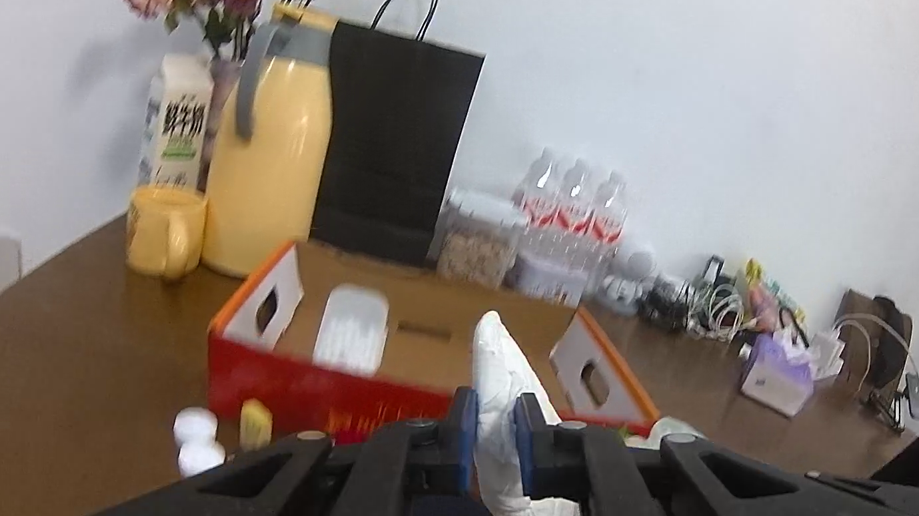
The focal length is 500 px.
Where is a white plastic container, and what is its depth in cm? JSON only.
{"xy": [354, 328], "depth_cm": 32.2}
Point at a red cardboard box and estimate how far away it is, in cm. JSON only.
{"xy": [314, 381], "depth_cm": 29.7}
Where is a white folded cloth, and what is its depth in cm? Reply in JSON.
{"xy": [501, 421], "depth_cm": 14.8}
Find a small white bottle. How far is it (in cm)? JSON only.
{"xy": [197, 438], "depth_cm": 26.6}
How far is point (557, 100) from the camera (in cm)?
78.0
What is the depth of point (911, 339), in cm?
122.8
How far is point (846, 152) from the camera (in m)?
0.935
